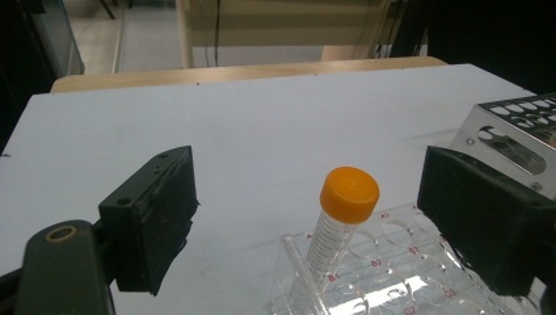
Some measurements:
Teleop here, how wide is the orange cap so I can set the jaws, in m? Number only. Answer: 0.020
